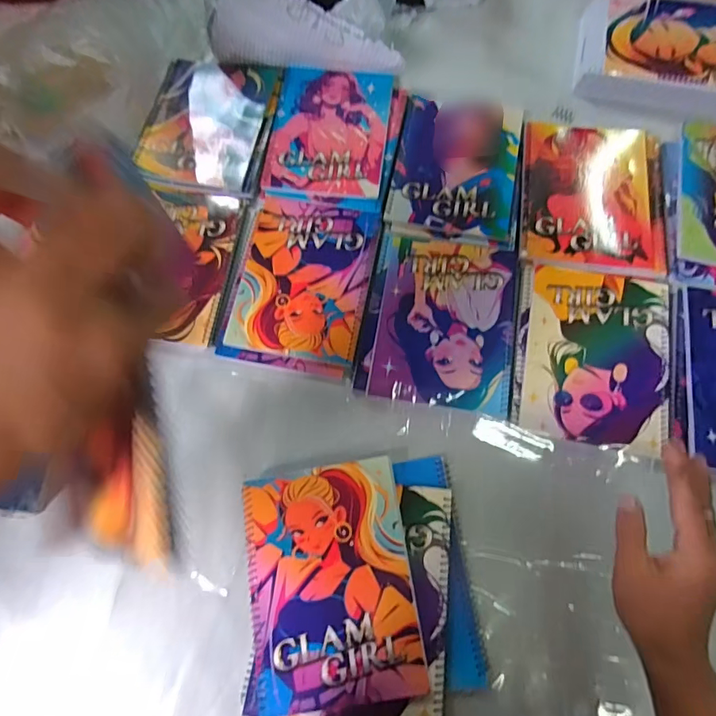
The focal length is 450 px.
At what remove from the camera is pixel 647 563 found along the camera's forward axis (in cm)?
30.9

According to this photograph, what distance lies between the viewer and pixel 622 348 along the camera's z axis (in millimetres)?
486

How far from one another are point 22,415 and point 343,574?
0.329m

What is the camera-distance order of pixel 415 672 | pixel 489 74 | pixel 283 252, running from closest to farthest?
pixel 415 672 → pixel 283 252 → pixel 489 74

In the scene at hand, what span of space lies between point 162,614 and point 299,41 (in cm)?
66.9

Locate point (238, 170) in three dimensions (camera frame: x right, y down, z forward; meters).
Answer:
(-0.151, -0.237, 0.576)

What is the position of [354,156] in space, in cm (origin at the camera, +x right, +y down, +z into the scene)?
(-0.5, -25.5, 57.4)

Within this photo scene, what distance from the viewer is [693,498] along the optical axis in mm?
311

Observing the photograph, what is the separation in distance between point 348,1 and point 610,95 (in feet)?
1.152

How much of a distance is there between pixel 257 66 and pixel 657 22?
527mm

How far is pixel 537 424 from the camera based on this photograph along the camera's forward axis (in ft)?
1.522

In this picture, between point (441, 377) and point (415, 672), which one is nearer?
point (415, 672)

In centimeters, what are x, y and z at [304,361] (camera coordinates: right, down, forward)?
(-5.8, 0.4, 49.8)

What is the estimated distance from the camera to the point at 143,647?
42.4cm

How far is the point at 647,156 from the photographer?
558 millimetres

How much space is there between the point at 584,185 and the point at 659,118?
0.520ft

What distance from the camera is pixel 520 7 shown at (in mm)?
653

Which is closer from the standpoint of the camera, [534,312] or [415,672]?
[415,672]

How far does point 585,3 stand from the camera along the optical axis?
62.8cm

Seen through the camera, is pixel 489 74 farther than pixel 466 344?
Yes

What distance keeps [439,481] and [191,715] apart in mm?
301

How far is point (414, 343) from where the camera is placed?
0.497 metres

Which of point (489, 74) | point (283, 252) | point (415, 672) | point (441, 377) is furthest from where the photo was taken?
point (489, 74)
